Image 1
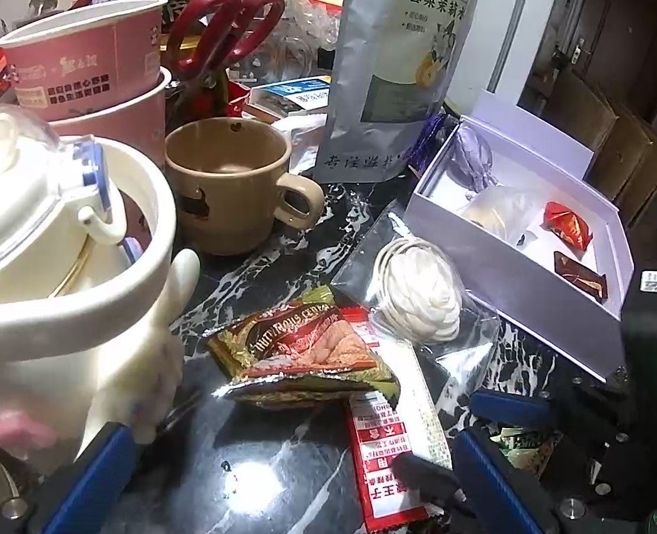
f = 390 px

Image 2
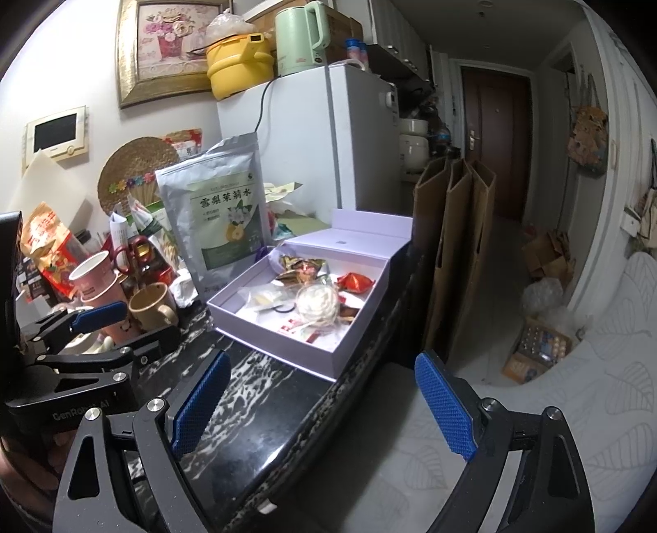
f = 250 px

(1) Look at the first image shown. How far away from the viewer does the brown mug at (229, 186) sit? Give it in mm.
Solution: Roughly 214 millimeters
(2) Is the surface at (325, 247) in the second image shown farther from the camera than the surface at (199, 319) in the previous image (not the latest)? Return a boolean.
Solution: True
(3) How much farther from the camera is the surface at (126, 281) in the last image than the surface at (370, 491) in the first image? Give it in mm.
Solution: 225 millimeters
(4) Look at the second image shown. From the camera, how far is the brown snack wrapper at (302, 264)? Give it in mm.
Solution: Roughly 438 millimeters
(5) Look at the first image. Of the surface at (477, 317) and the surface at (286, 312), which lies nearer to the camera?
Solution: The surface at (286, 312)
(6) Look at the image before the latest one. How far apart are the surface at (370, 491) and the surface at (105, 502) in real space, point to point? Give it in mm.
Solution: Roughly 136 millimeters
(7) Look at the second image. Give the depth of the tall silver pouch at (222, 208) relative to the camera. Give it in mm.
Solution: Roughly 403 millimeters
